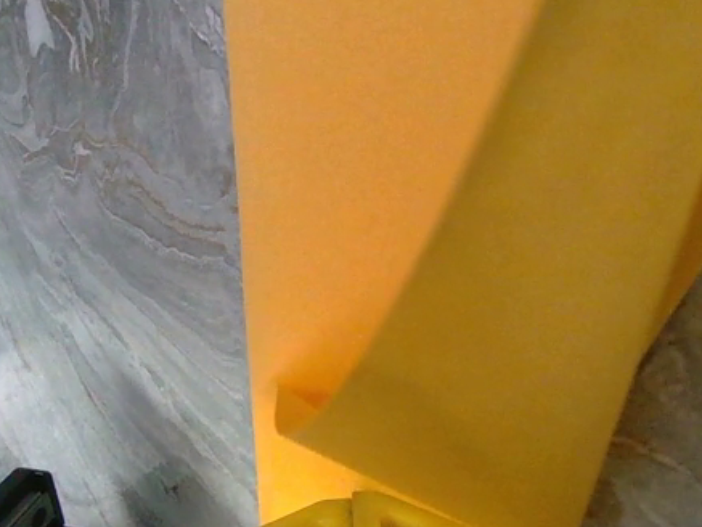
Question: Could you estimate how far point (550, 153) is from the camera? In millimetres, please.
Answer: about 58 millimetres

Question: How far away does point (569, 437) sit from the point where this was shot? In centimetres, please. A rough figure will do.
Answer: about 6 centimetres

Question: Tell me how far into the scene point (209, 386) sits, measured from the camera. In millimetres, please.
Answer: about 130 millimetres

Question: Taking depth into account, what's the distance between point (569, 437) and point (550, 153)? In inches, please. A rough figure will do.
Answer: about 1 inch

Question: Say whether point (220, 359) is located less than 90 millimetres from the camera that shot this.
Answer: no

